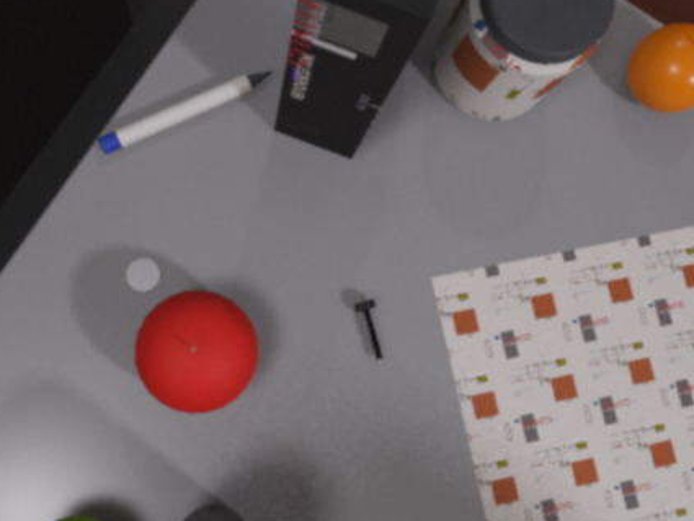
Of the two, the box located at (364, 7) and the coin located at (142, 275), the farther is the coin.
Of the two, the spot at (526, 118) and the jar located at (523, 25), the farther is the spot at (526, 118).
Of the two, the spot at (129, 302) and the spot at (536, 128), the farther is the spot at (536, 128).
